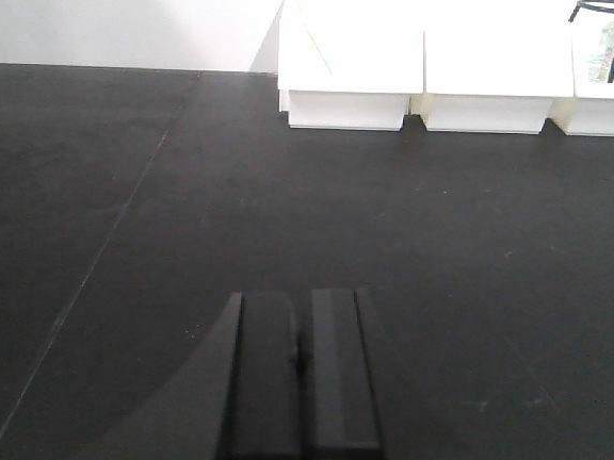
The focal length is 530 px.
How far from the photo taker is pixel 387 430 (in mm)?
74

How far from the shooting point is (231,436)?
0.250 feet

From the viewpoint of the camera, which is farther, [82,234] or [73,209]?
[73,209]

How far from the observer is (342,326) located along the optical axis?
9.9 centimetres

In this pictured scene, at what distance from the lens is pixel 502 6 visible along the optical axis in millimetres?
708

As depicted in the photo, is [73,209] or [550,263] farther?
[73,209]

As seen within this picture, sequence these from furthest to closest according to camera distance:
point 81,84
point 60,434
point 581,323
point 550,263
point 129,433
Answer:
point 81,84 > point 550,263 > point 581,323 > point 60,434 > point 129,433

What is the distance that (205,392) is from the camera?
80mm

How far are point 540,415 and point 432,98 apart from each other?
36.7 centimetres

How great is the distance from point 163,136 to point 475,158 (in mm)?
329

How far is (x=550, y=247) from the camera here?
418 millimetres

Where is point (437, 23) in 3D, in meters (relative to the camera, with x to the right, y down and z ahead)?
(0.140, -0.222, 0.560)

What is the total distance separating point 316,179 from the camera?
19.41 inches

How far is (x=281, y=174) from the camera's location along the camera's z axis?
0.499m

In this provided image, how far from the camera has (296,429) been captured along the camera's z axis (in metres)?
0.079

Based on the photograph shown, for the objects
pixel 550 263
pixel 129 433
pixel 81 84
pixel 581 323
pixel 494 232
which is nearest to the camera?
pixel 129 433

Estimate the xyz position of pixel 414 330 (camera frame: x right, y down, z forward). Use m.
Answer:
(0.067, 0.062, 0.335)

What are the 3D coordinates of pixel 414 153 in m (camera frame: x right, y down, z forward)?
(0.111, -0.079, 0.546)

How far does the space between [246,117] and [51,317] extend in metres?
0.350

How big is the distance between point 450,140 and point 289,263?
0.938ft

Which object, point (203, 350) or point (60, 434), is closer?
point (203, 350)

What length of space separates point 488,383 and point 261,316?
0.239 metres

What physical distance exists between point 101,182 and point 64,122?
159 millimetres
